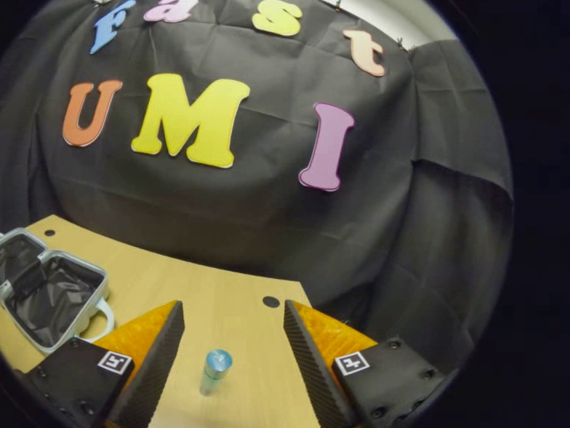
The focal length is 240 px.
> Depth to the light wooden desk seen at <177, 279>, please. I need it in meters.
Around 0.600 meters.
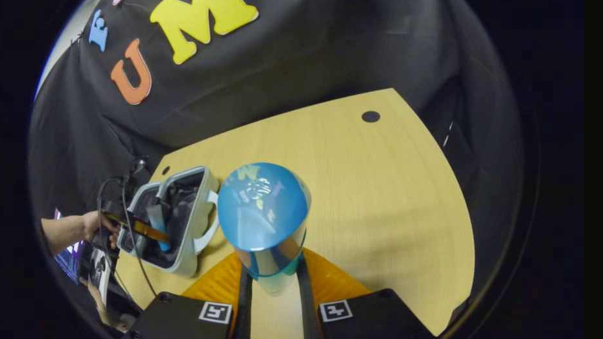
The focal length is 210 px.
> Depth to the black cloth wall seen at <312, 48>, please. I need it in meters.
Around 0.550 meters.
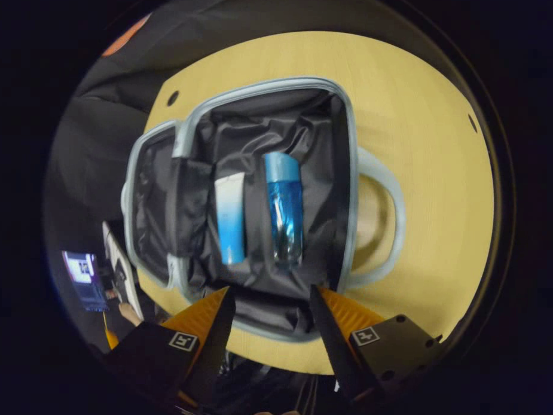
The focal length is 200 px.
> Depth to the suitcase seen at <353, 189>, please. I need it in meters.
Around 0.175 meters.
